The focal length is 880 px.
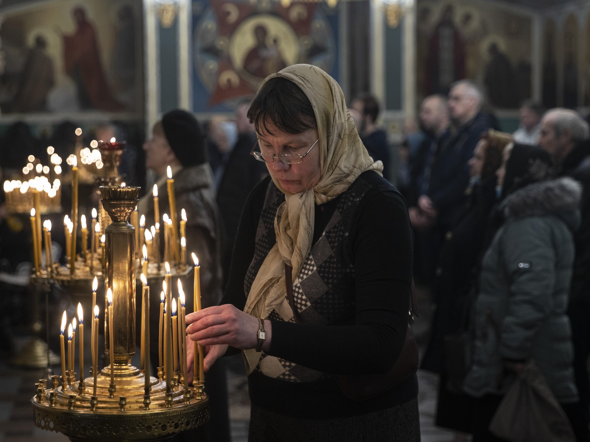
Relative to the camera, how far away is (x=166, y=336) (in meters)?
1.69

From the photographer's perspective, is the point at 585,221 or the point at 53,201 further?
the point at 585,221

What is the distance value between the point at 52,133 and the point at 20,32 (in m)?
1.78

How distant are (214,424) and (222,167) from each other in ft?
14.7

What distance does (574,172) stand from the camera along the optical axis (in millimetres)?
4831

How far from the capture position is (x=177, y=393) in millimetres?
1734

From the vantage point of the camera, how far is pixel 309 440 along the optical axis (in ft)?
6.42

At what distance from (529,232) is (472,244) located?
70 cm

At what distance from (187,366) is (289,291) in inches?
11.1

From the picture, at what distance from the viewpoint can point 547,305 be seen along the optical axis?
3442mm

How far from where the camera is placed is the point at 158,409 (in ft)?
5.45

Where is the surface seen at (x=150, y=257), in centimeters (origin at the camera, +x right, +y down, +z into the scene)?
(-49, 12, 295)

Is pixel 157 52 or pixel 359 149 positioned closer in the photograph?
pixel 359 149

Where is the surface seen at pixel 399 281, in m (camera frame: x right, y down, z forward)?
(0.21, 0.12, 1.80)

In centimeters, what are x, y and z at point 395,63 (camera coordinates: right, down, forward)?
(161, -252, 1408)

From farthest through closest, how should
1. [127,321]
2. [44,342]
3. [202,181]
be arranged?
1. [44,342]
2. [202,181]
3. [127,321]

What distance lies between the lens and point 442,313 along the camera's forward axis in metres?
4.45

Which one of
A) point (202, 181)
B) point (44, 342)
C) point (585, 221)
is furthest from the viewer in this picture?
point (44, 342)

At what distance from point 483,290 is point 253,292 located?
1.80 meters

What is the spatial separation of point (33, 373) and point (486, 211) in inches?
150

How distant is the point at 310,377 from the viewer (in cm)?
196

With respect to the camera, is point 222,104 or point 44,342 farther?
point 222,104

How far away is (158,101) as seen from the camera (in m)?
13.9
